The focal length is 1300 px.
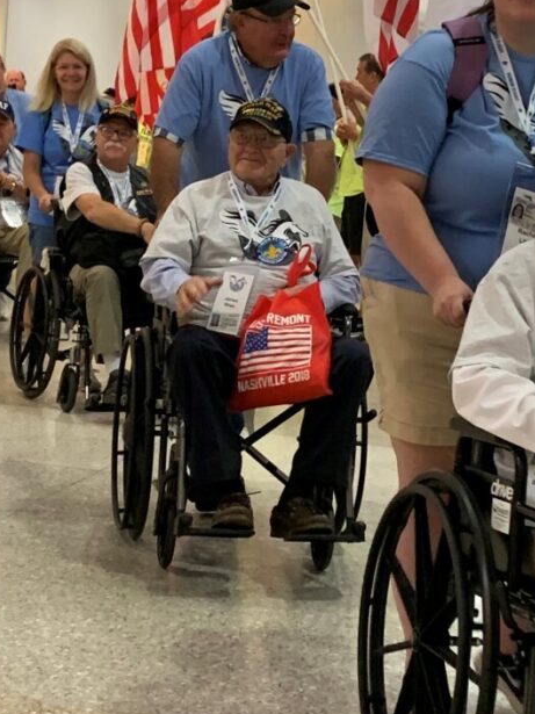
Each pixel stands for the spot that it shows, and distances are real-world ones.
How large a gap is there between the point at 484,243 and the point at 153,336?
1368 millimetres

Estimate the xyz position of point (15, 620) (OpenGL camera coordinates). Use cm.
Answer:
(-56, -59, -295)

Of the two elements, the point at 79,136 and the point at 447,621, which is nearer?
the point at 447,621

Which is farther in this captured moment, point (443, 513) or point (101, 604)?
point (101, 604)

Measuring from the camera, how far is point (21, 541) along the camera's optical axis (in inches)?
141

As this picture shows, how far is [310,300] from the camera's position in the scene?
10.6ft

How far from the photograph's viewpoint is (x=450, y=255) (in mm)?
2446

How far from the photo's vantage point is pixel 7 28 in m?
16.6

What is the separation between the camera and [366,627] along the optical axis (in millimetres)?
2330

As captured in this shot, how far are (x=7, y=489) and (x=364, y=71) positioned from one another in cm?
349

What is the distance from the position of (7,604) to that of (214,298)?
2.96ft

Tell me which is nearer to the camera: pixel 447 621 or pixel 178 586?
pixel 447 621

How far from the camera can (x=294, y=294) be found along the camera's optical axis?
323cm

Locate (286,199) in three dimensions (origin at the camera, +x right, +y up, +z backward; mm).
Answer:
(50, 428, -3528)

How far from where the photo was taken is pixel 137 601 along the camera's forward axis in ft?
10.4

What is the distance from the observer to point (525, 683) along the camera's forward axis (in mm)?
1947

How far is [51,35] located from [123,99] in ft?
32.8

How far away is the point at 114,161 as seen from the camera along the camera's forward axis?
5.31 m

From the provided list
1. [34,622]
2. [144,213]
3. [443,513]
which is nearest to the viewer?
[443,513]

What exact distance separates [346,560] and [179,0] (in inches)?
155

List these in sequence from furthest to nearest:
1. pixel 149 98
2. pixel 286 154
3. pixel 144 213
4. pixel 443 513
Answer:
1. pixel 149 98
2. pixel 144 213
3. pixel 286 154
4. pixel 443 513

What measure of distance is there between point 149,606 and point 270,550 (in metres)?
0.65

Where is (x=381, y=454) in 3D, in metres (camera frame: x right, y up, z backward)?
(0.45, -0.38, -5.14)
